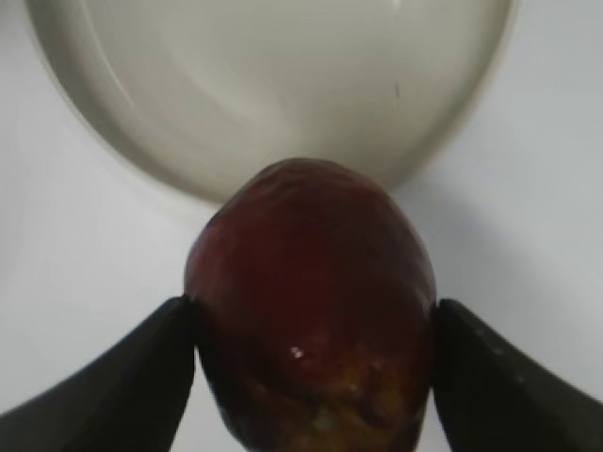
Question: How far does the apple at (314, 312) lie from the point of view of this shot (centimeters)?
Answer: The apple at (314, 312) appears at a camera distance of 9.1 centimeters.

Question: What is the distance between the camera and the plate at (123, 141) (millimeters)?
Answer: The camera sees the plate at (123, 141) at a depth of 212 millimeters.

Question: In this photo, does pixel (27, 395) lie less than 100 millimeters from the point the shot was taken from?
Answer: Nope.

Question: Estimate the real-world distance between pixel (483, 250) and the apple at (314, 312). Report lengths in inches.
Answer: Going straight from pixel (483, 250) to the apple at (314, 312) covers 6.0 inches.

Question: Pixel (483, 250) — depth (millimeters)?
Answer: Relative to the camera, pixel (483, 250) sits at a depth of 219 millimeters.

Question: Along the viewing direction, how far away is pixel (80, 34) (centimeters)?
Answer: The camera sees pixel (80, 34) at a depth of 21.2 centimeters.

